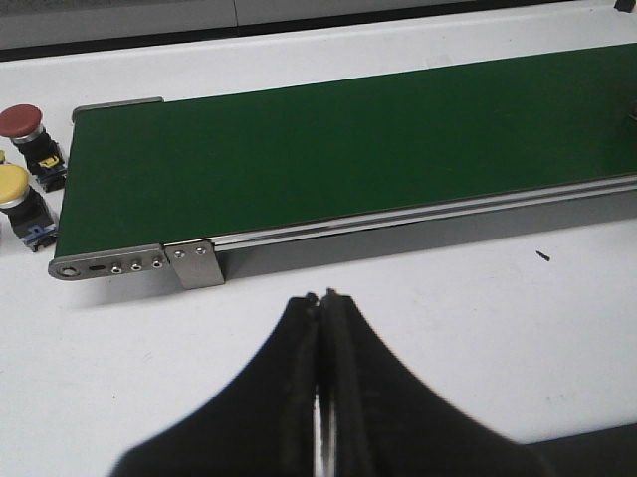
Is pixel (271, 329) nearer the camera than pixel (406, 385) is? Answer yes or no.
No
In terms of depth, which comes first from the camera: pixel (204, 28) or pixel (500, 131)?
pixel (500, 131)
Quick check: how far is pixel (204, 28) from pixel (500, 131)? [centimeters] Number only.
38
